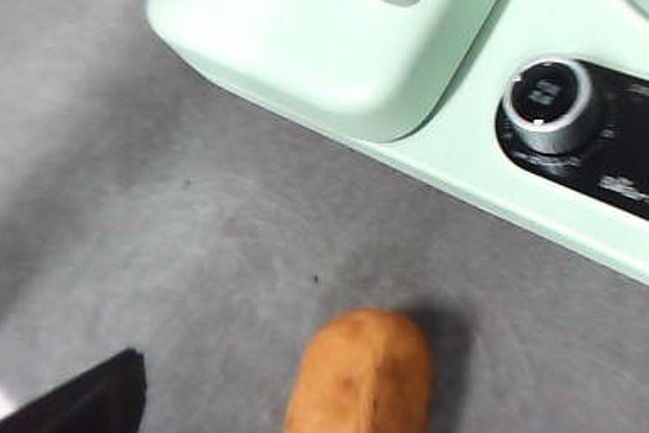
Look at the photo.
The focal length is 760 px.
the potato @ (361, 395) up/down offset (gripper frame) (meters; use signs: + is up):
-0.110
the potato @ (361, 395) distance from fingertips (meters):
0.182
